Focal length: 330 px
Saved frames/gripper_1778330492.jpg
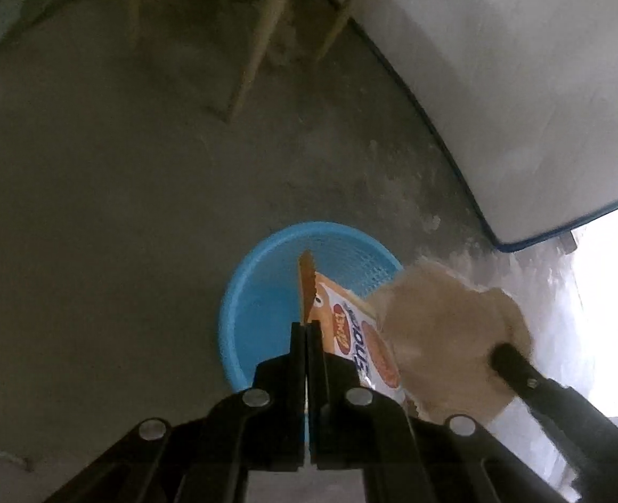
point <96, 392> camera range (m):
0.385
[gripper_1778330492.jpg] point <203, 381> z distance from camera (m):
0.461
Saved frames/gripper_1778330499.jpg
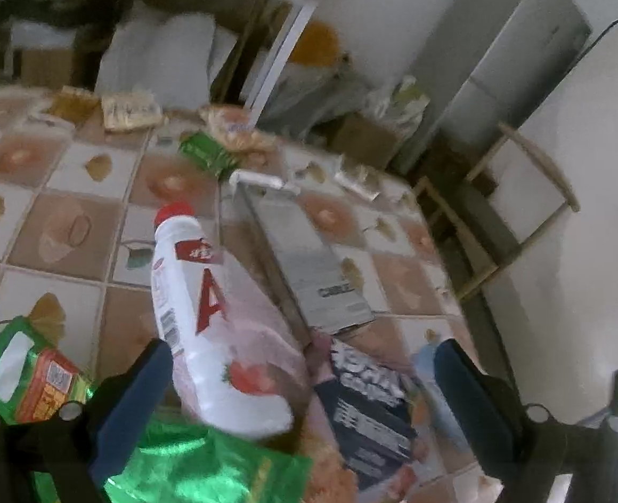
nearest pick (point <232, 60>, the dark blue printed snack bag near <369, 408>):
dark blue printed snack bag near <369, 408>
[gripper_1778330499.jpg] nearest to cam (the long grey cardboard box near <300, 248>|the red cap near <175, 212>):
red cap
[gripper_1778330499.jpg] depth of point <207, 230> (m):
0.317
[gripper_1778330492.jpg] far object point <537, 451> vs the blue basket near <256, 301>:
point <537, 451>
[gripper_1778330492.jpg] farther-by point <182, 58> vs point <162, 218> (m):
0.105
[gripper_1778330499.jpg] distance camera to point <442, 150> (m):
1.360
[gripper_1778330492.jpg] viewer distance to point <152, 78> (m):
0.571
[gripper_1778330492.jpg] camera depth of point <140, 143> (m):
0.526
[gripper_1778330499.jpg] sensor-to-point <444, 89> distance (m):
1.556
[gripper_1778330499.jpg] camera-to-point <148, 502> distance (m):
0.116
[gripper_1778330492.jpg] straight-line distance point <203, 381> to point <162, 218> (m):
0.272
